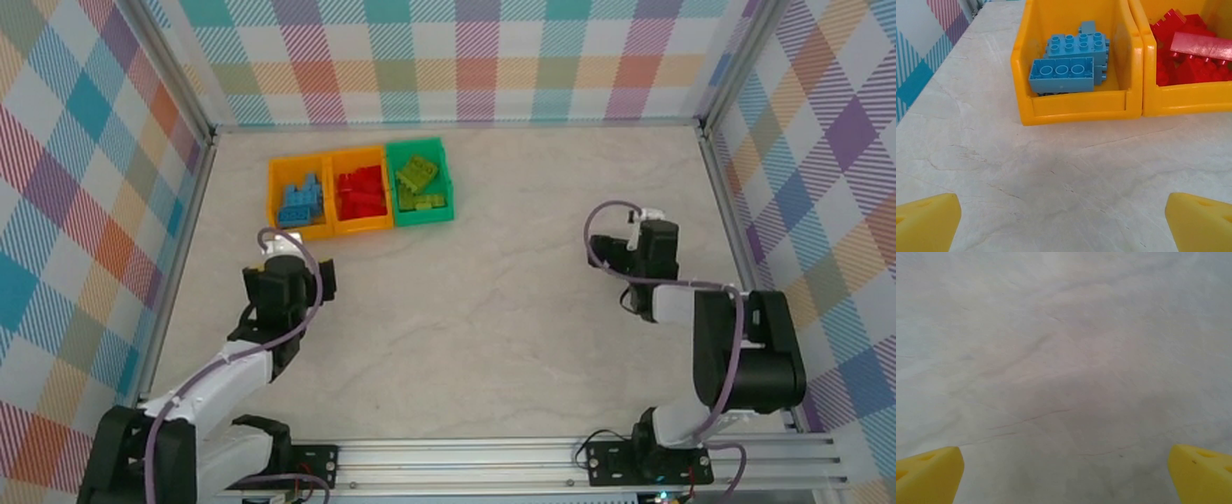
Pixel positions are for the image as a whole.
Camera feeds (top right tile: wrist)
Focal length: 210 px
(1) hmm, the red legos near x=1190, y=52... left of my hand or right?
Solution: Right
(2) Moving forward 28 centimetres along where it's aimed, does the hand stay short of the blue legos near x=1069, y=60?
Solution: No
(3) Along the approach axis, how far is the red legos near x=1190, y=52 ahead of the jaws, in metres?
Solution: Around 0.151 metres
